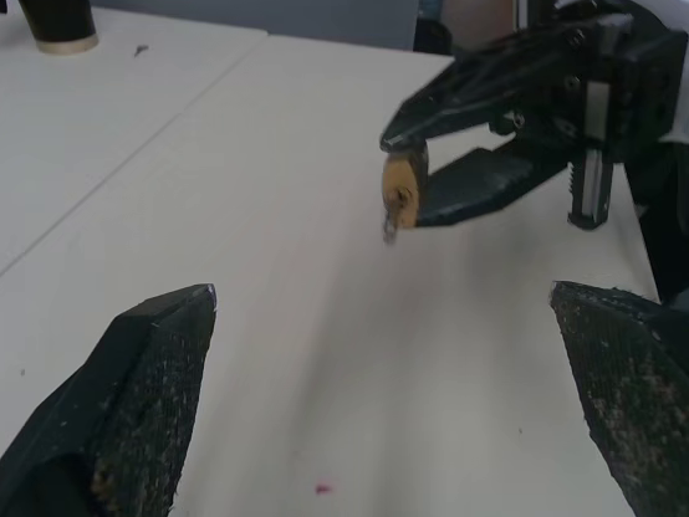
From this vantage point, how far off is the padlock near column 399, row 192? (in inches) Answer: roughly 5.4 in
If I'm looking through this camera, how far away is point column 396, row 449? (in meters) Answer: roughly 0.217 m
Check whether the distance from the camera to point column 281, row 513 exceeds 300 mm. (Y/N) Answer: N
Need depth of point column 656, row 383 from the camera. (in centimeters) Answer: roughly 7.0 cm
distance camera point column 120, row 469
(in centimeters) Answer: roughly 6.1 cm
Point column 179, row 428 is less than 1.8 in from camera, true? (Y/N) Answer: N
